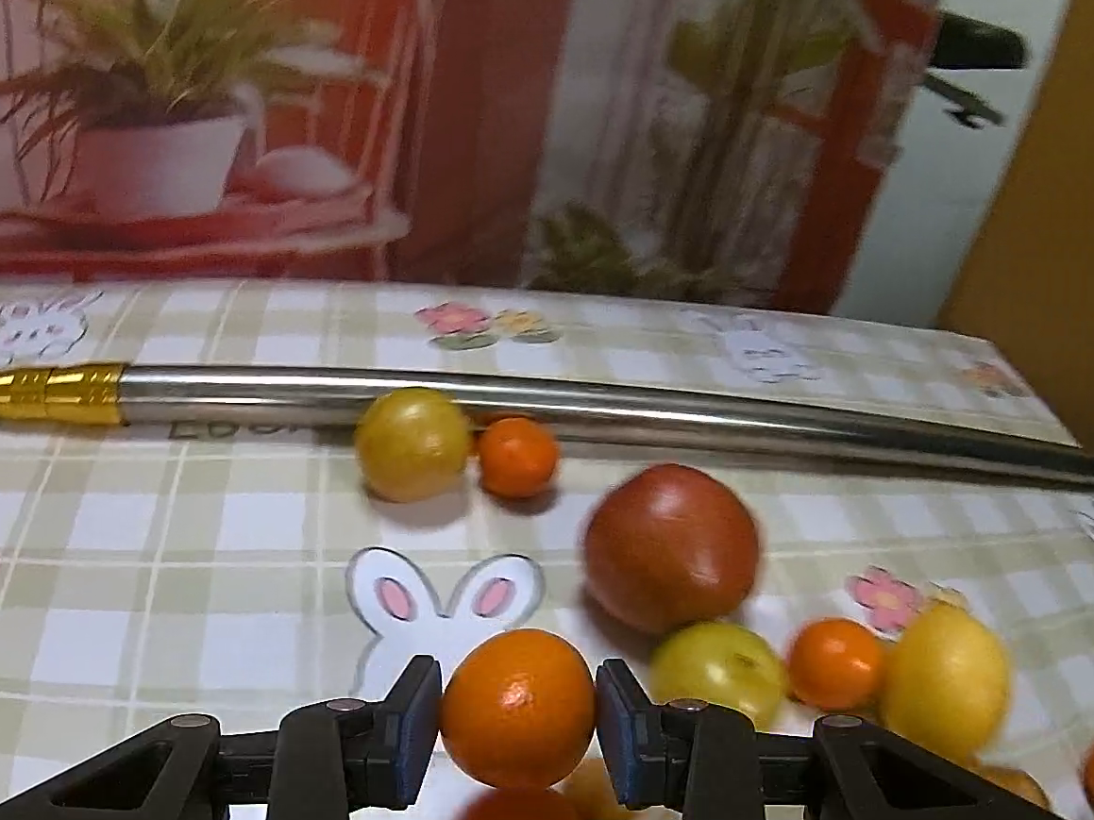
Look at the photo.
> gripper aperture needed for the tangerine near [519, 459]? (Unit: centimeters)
3.5 centimeters
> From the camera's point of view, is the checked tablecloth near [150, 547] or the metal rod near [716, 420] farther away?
The metal rod
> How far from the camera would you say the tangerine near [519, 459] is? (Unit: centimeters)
29.5 centimeters
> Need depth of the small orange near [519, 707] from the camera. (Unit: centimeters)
13.9 centimeters
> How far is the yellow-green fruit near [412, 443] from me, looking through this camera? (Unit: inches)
10.7 inches
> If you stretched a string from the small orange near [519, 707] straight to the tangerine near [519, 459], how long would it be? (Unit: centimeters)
16.7 centimeters
